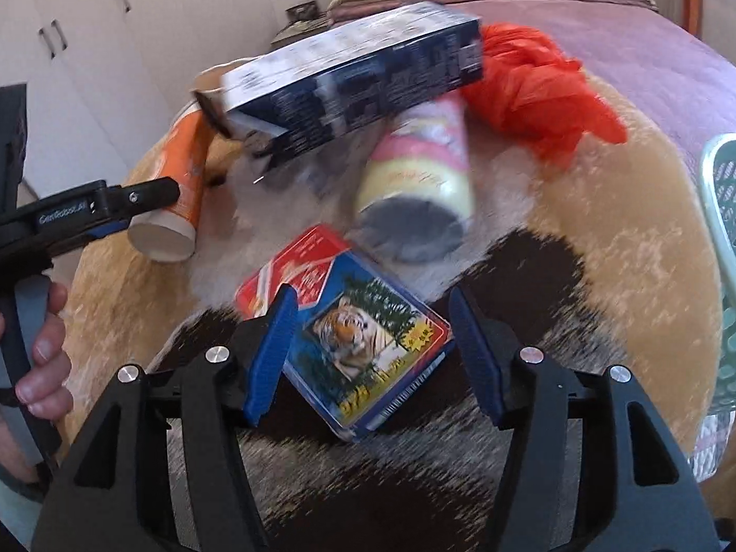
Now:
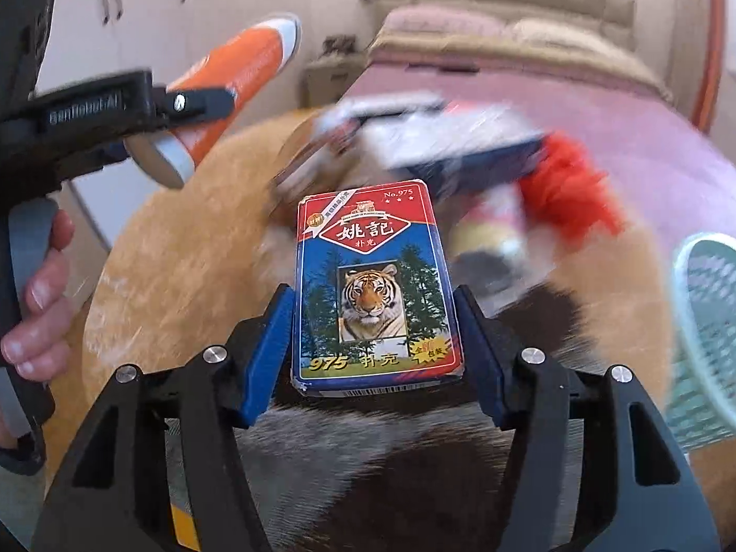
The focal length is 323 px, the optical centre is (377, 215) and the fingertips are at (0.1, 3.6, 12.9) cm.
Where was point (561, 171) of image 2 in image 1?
[523, 67]
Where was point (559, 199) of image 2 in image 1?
[527, 106]
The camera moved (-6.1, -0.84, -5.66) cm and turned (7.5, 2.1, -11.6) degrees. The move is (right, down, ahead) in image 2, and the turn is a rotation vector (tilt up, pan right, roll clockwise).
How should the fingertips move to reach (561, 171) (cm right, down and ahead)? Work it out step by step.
Match in image 1: (523, 67)
Lens distortion: too large to triangulate
Depth by eye ≈ 23.6 cm
Right of the camera ≈ 15.4 cm
Down from the camera ≈ -3.6 cm
From the fingertips = (right, down, depth) - fingertips = (15.4, -3.6, 23.6) - (0.1, 3.6, 12.9) = (15.3, -7.2, 10.7) cm
Between the fingers? no
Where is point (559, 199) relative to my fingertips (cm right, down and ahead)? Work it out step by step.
Match in image 1: (527, 106)
Lens distortion: too large to triangulate
Depth by eye ≈ 23.3 cm
Right of the camera ≈ 14.9 cm
Down from the camera ≈ -1.3 cm
From the fingertips = (right, down, depth) - fingertips = (14.9, -1.3, 23.3) - (0.1, 3.6, 12.9) = (14.8, -4.9, 10.4) cm
Between the fingers? no
